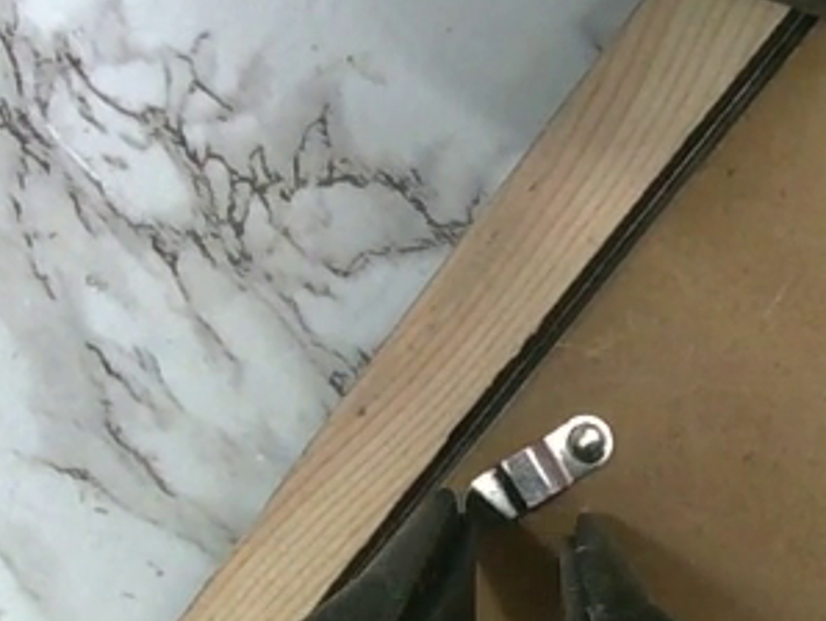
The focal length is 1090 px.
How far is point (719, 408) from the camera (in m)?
0.148
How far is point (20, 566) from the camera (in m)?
0.195
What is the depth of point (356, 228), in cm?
17.0
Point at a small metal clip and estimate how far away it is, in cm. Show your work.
Position in the image: (533, 475)
Edge pixels: (487, 503), (608, 431)
Apparent size = √((608 − 487)² + (503 − 431)²) = 141 px
Actual size ≈ 2.1 cm
Depth = focal length × actual size / apparent size = 1090 × 2.1 / 141 = 16.2 cm
